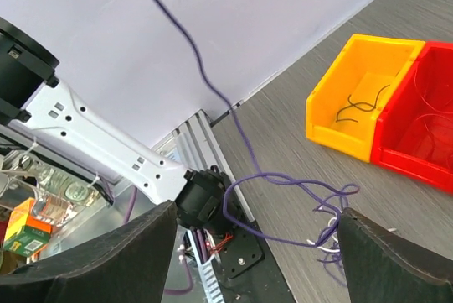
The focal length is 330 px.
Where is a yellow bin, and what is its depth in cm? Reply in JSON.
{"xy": [347, 102], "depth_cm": 56.0}
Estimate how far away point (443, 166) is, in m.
0.43
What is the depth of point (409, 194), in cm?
44.3
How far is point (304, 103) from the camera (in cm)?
61.7
